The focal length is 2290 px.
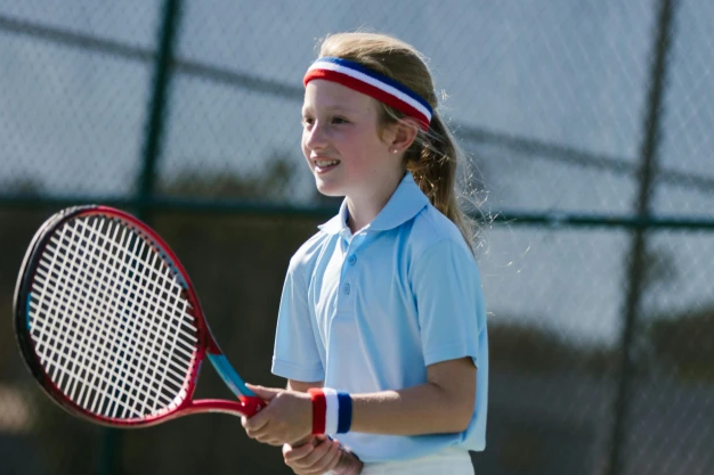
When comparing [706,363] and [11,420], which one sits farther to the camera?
[11,420]

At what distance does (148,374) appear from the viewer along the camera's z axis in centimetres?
511

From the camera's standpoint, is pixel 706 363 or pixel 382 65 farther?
pixel 706 363

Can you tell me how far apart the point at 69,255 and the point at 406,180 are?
1153mm

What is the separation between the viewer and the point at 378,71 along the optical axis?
15.1 ft

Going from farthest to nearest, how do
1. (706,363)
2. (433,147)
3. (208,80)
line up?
(208,80), (706,363), (433,147)

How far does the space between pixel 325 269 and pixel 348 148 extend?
0.34m

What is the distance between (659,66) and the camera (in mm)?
8092

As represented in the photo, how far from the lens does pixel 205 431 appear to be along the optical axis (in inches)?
358

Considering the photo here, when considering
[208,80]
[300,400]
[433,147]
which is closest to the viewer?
[300,400]

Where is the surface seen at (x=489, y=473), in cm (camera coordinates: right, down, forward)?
(48, 85, 826)

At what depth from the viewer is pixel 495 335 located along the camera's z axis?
27.3 ft

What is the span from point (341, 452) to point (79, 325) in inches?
34.3

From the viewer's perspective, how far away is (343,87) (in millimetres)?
4603

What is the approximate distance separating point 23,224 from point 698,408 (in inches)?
129

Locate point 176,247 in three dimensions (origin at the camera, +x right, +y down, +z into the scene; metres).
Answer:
(-0.73, 0.04, 9.28)

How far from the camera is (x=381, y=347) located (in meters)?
4.42

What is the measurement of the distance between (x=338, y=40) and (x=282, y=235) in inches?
165

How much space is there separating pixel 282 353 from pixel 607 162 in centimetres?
337

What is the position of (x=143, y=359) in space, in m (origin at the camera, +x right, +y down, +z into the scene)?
(-0.46, 0.26, 4.93)

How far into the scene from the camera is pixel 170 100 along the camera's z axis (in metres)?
9.37

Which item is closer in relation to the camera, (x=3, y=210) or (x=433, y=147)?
(x=433, y=147)

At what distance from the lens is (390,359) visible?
440 centimetres
